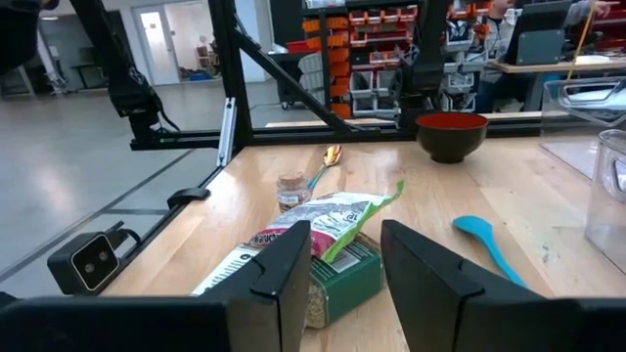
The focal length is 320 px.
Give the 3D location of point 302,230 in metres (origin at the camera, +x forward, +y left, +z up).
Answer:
(0.095, 0.004, -0.016)

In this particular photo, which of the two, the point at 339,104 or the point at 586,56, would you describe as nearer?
the point at 586,56

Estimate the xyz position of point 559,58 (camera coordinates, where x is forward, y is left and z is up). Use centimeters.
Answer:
(189.9, -148.9, 72.6)

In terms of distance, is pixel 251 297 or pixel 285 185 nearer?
pixel 251 297

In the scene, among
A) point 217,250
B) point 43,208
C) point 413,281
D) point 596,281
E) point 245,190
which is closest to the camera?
point 413,281

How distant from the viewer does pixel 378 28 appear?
2377 mm

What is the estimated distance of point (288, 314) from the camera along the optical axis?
67mm

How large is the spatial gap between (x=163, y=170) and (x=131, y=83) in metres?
2.439

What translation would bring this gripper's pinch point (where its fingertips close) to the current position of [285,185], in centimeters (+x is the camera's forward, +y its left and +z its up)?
(27.7, 4.6, 0.9)

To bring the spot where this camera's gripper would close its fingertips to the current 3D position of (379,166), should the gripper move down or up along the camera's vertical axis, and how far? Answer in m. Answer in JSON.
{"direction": "up", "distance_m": 0.037}

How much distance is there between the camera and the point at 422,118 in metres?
0.562

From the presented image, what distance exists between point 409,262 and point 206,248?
12.79 inches

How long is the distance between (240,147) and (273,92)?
4337mm

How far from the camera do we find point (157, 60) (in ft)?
16.692

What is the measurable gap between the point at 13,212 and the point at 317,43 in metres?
2.675

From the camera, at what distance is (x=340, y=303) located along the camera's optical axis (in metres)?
0.252

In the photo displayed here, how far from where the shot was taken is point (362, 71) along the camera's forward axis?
2514 mm

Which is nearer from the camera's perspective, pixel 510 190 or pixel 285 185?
pixel 285 185

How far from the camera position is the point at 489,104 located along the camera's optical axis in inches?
89.00

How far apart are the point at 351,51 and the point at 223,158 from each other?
218.6cm

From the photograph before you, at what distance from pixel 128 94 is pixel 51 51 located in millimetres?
5748

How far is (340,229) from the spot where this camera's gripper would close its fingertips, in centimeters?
15.1

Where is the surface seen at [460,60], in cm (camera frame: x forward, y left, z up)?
(200.5, -92.9, 75.1)

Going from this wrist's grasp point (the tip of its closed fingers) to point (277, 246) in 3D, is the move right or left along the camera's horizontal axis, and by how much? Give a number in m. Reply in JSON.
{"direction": "left", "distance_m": 0.020}

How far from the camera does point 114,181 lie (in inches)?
108.09

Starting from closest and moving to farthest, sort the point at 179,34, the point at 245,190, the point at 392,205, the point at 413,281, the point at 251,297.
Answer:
the point at 251,297 → the point at 413,281 → the point at 392,205 → the point at 245,190 → the point at 179,34

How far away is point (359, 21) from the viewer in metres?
2.346
